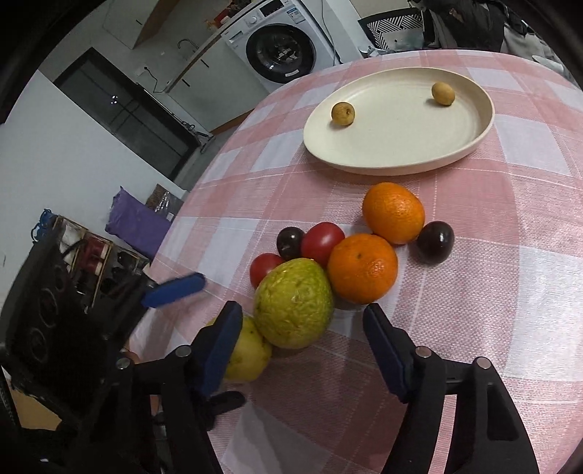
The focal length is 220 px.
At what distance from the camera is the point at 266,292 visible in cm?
11.6

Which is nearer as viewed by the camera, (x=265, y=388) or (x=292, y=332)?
(x=292, y=332)

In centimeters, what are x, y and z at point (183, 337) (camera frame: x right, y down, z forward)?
(-13.3, 9.5, 21.2)

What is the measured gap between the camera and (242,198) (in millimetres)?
265

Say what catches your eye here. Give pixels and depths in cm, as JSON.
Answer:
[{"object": "cream plate", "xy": [473, 142], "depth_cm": 10.4}]

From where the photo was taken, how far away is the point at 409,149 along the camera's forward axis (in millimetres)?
159

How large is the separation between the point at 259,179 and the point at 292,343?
21.1 centimetres

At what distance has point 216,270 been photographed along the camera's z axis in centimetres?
22.8

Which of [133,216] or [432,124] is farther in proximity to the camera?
[133,216]

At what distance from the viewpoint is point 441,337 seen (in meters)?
0.097

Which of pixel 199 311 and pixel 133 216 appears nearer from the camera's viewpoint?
pixel 199 311

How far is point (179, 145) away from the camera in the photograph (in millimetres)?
1995

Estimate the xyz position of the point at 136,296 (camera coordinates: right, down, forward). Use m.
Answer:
(-0.135, 0.036, 0.143)

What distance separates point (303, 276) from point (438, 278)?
0.079 metres

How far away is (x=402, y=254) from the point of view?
13.2cm

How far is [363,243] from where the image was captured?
11.6 cm

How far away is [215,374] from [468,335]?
0.406ft

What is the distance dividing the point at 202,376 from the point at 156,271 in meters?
0.345
